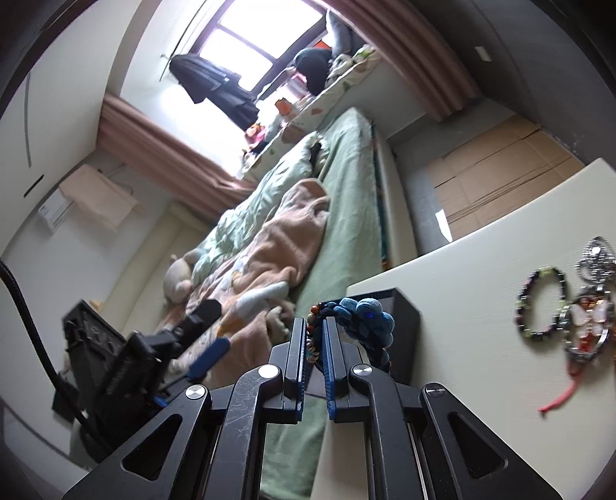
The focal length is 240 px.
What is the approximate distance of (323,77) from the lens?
4.559 feet

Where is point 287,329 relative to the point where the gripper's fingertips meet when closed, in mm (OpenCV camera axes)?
(-43, 74, 263)

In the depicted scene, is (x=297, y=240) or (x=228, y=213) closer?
(x=297, y=240)

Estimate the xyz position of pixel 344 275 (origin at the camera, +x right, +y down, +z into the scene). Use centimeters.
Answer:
(5.6, 1.8, 40.5)

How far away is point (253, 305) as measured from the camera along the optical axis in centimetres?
42.6

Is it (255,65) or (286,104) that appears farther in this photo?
(255,65)

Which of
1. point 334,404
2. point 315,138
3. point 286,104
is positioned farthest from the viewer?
point 286,104

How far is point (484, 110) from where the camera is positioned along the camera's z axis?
899 millimetres

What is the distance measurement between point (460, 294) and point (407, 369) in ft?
0.316

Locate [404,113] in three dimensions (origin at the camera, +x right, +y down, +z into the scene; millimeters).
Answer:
(631, -1033, 1291)

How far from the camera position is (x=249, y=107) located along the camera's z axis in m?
1.810

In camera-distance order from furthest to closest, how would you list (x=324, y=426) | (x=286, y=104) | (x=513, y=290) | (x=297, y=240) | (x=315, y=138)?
(x=286, y=104), (x=315, y=138), (x=297, y=240), (x=324, y=426), (x=513, y=290)

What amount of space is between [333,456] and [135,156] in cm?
251.7

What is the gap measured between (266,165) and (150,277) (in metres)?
1.510

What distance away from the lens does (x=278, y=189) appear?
33.04 inches

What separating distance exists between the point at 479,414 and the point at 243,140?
273.9cm

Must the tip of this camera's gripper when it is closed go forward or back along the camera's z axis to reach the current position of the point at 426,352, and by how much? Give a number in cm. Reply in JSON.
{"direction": "forward", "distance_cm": 7.9}

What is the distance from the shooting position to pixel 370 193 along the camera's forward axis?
65.3cm

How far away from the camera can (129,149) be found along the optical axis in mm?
1530

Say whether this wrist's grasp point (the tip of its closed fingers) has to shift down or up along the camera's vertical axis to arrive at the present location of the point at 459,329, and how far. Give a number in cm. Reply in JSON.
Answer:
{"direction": "down", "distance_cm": 2.7}

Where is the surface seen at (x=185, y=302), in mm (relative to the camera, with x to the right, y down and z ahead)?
(-807, 243, 1356)

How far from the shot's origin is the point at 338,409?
65 mm

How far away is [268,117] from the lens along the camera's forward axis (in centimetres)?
217.9

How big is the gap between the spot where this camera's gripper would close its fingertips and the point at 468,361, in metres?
0.156

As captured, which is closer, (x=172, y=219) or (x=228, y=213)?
(x=228, y=213)

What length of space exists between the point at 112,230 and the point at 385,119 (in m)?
2.405
